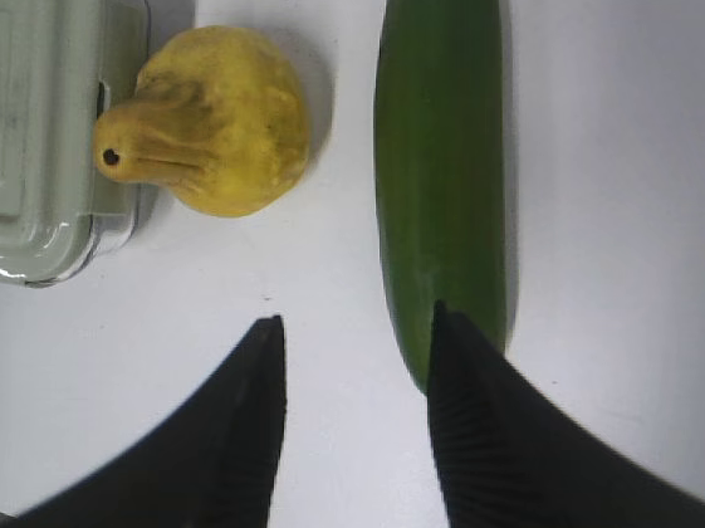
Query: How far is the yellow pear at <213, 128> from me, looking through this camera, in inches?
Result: Roughly 8.4 in.
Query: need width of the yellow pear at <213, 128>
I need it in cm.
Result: I'd estimate 6.6 cm.
